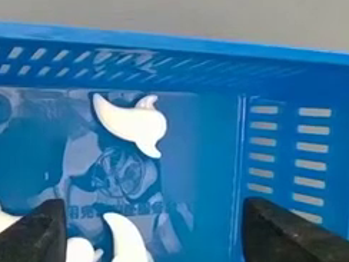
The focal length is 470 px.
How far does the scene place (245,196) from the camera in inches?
8.84

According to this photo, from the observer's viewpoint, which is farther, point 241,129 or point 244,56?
point 241,129

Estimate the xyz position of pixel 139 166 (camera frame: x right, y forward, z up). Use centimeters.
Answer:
(-1.6, 20.2, -1.6)

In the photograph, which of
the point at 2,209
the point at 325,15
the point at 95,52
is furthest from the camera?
the point at 325,15

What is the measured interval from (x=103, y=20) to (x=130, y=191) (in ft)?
0.24

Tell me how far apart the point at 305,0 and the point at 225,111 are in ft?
0.23

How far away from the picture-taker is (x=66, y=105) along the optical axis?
186 millimetres

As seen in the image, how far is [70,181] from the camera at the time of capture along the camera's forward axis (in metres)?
0.19

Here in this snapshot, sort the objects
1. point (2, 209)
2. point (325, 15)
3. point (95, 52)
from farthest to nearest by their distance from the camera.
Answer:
point (325, 15) > point (2, 209) > point (95, 52)

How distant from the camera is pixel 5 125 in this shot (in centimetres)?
17.5

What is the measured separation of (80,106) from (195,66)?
0.172ft

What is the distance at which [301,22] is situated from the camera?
0.783ft

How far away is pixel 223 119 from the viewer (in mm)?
220

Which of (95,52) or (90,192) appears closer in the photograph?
(95,52)

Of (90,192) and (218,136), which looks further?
(218,136)

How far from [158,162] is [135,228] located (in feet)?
0.10

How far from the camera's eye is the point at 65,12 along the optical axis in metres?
0.18

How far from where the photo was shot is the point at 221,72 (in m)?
0.18

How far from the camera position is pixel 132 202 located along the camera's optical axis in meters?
0.20

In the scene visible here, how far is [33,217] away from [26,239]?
0.01m

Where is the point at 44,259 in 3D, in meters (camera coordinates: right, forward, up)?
(-0.023, 0.079, -0.023)

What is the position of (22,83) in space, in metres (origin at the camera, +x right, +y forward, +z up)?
(-0.058, 0.173, 0.018)

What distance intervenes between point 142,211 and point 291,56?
0.293 ft
